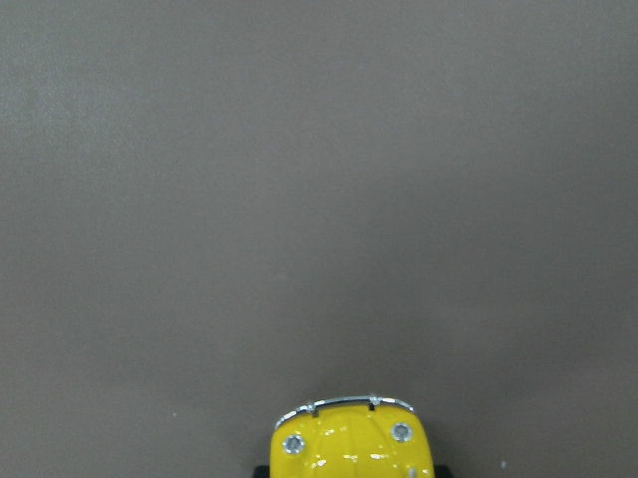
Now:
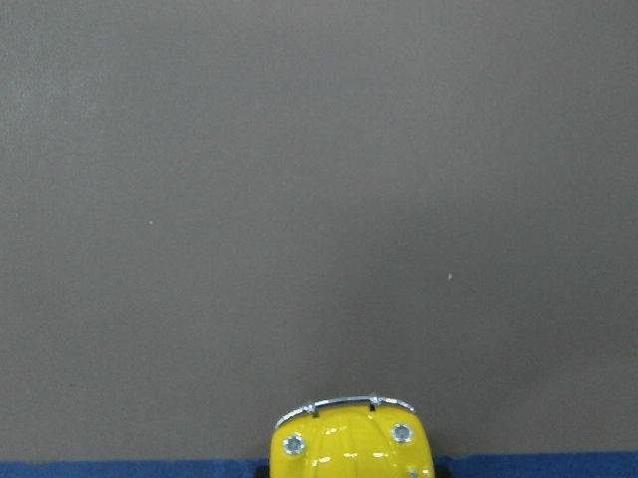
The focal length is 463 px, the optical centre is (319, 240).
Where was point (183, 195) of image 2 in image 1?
[209, 383]
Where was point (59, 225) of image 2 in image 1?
[79, 422]
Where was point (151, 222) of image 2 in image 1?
[175, 415]
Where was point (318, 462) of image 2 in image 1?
moved
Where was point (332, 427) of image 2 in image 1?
moved
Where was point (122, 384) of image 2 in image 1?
out of view
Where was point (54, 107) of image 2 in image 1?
[68, 287]
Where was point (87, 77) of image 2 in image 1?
[101, 251]
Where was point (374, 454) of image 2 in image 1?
moved
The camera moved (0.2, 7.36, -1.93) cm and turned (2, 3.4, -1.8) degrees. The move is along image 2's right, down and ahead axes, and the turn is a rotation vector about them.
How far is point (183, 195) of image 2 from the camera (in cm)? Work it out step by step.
Same point in image 1: (209, 383)
Lens distortion: small
Without the rotation = (209, 383) rotated by (-2, -3.4, 1.8) degrees = (173, 399)
Parallax in y = 399 - 195 = 204 px
Pixels from centre = 399 - 240 = 159 px
Depth = (focal length · move down - pixels from centre · move ahead) / parallax = (463 · 7.36 - 159 · (-1.93)) / 204 = (3407.68 - (-306.87)) / 204 = 3714.55 / 204 = 18.2 cm
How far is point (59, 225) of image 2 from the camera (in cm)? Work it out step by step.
Same point in image 1: (79, 422)
Lens distortion: small
Without the rotation = (79, 422) rotated by (-2, -3.4, 1.8) degrees = (33, 439)
Parallax in y = 439 - 225 = 214 px
Pixels from centre = 439 - 240 = 199 px
Depth = (focal length · move down - pixels from centre · move ahead) / parallax = (463 · 7.36 - 199 · (-1.93)) / 214 = (3407.68 - (-384.07)) / 214 = 3791.75 / 214 = 17.7 cm
